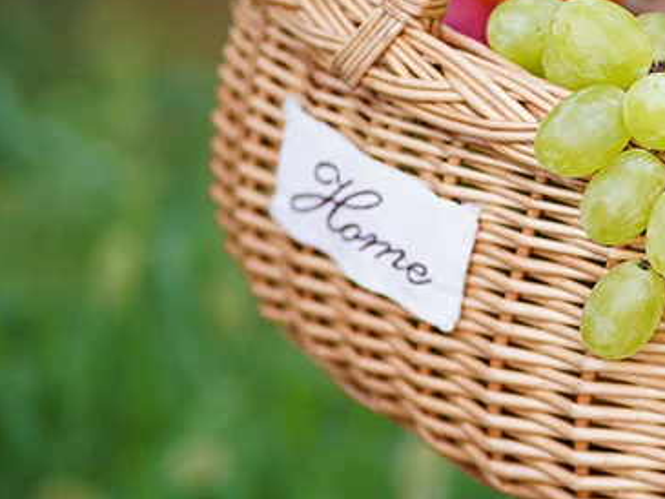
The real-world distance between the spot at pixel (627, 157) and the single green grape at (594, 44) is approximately 0.043 metres.
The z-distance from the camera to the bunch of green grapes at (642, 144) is 0.774 metres.
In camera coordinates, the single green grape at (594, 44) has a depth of 0.785 metres.
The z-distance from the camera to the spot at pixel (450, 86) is 0.796 metres.
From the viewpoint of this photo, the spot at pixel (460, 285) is 0.816 metres away.
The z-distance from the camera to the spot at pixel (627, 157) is 0.766 metres.
